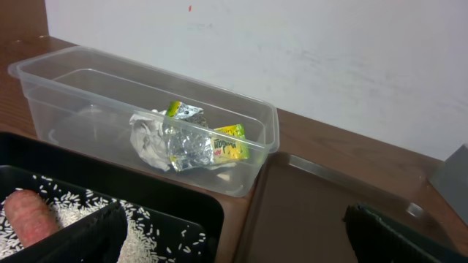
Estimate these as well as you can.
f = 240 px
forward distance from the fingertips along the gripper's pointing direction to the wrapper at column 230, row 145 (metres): 0.17
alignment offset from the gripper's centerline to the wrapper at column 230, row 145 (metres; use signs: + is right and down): [-0.01, 0.06]
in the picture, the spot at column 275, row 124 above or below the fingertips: above
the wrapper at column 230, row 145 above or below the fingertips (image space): above
